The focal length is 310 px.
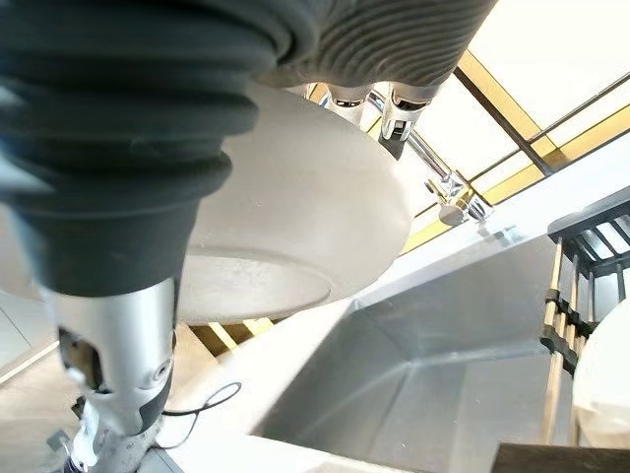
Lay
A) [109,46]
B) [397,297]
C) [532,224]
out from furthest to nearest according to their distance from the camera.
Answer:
1. [397,297]
2. [532,224]
3. [109,46]

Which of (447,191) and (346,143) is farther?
(447,191)

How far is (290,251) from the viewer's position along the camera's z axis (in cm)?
9.8

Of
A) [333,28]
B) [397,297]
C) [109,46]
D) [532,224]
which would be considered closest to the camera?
[109,46]

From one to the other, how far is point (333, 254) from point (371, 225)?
0.058 ft

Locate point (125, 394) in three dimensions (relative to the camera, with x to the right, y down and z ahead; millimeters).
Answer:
(-54, 45, 96)

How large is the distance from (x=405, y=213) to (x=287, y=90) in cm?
5.9

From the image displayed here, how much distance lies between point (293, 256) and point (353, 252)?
0.028m

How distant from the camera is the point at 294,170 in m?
0.093

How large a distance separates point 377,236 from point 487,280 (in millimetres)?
426

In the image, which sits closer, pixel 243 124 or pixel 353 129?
pixel 243 124

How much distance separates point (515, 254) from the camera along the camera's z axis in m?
0.423

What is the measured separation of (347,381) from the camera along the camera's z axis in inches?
23.31

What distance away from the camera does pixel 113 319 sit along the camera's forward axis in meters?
0.071

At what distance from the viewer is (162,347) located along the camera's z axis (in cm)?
9.2

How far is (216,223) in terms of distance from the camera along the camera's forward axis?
0.092 meters

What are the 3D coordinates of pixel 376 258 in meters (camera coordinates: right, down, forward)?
(0.031, 0.003, 0.127)

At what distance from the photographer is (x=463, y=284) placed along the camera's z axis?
1.596 feet

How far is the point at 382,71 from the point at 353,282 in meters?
0.078

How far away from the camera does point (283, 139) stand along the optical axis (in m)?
0.087

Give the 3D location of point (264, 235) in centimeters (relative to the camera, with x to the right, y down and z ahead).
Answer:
(-1.1, -0.5, 9.2)

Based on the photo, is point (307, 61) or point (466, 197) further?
point (466, 197)

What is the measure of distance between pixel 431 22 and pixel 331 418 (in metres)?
0.589
